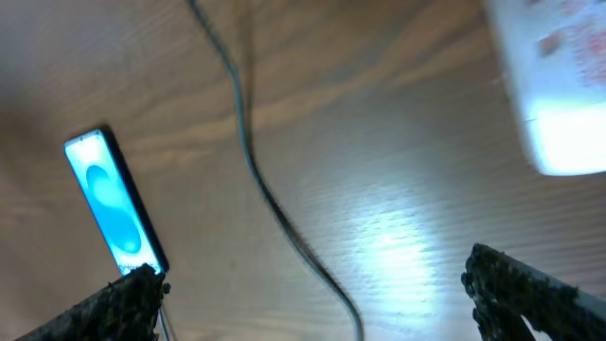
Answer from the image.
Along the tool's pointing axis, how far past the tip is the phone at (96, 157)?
0.200 m.
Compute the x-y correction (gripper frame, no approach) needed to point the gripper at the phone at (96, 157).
Left: 0.199 m / down: 0.042 m.
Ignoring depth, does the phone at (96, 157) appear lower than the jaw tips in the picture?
No.
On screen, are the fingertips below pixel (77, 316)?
No.
